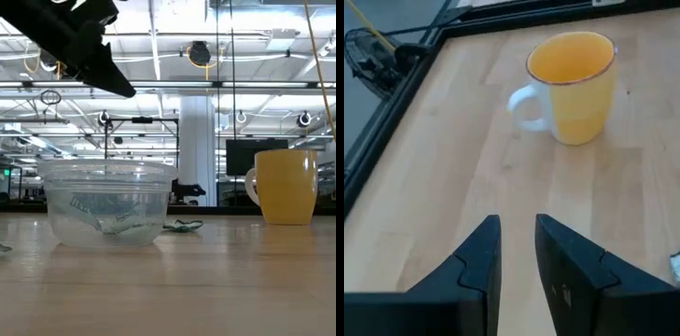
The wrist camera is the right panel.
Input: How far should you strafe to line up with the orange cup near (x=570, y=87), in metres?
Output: 0.065 right
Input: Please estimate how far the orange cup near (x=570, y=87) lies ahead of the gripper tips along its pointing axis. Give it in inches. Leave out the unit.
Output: 7.5
